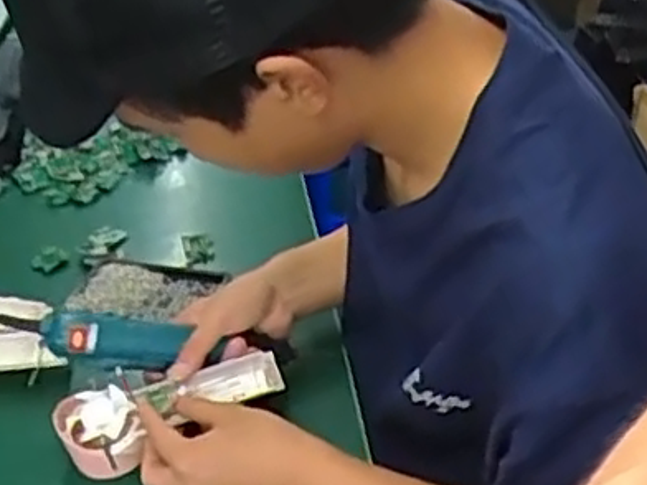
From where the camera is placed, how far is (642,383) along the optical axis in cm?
54.8

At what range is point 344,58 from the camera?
0.54 m

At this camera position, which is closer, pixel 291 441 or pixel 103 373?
pixel 291 441

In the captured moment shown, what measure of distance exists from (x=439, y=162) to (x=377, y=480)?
0.24 meters

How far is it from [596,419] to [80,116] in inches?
12.82

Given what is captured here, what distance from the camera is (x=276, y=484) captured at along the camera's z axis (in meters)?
0.73

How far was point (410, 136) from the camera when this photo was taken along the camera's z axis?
0.65 metres

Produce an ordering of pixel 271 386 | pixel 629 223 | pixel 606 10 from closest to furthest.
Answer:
pixel 629 223
pixel 271 386
pixel 606 10

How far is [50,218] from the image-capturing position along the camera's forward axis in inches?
44.66

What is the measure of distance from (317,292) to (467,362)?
0.27 meters

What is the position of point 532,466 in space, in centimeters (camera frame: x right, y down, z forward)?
(12.2, 13.0, 56.5)

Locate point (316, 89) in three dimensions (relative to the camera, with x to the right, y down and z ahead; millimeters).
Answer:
(-4, -83, 533)

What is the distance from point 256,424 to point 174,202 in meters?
0.48

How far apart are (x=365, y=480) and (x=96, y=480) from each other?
22.6 centimetres

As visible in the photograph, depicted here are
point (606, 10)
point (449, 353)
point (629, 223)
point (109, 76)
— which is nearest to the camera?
point (109, 76)

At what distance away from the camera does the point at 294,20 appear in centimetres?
50.2

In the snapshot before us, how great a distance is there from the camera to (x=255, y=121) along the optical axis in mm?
543

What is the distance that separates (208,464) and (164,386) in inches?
4.82

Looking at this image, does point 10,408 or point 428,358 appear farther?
point 10,408

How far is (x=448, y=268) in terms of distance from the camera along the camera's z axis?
618mm

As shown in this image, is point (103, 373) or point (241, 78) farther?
point (103, 373)

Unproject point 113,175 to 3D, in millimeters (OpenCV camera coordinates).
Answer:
(-251, -81, 1194)

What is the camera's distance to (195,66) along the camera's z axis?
1.613 ft
